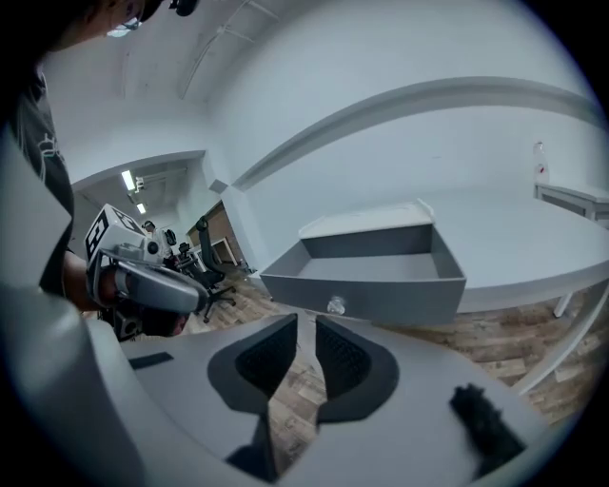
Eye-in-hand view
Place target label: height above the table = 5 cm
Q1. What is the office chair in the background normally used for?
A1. Sitting at a desk

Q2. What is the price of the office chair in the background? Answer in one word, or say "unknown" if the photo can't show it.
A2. Unknown

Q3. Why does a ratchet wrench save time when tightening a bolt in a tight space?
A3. It turns the bolt in one direction and swings back freely, so you don't have to lift it off and reposition it.

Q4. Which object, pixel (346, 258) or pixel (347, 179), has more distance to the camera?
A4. Pixel (347, 179)

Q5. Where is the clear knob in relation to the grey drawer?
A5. The clear knob is on the front of the grey drawer.

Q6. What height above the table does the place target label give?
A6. 5 cm

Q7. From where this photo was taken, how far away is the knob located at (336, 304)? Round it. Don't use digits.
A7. Fourteen centimetres

